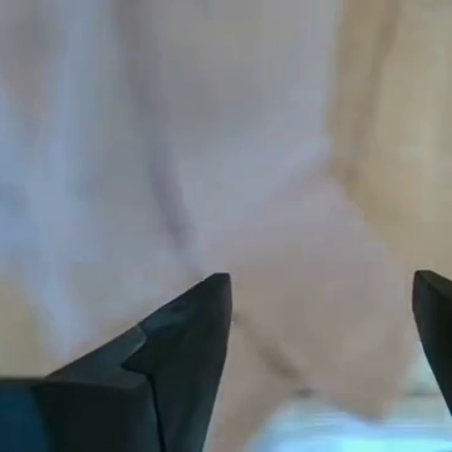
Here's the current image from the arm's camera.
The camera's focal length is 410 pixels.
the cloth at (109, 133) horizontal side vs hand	Left
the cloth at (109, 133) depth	6.5 inches
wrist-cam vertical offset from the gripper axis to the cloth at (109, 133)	1.3 inches up
